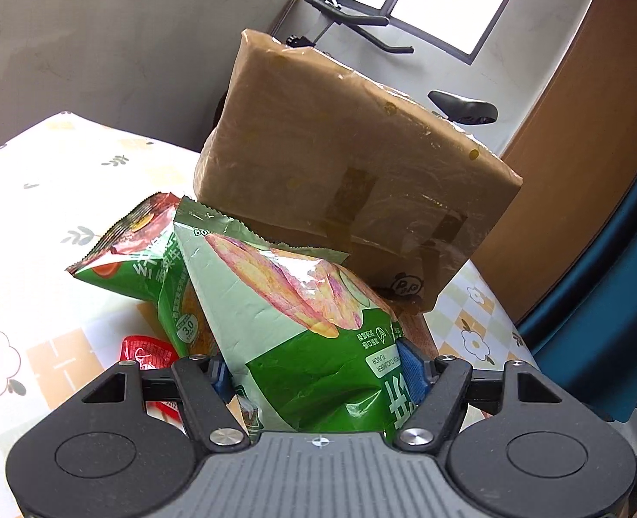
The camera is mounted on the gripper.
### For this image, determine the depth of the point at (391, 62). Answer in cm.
113.9

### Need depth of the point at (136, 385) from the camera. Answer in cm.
7.6

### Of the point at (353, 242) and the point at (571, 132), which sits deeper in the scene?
point at (571, 132)

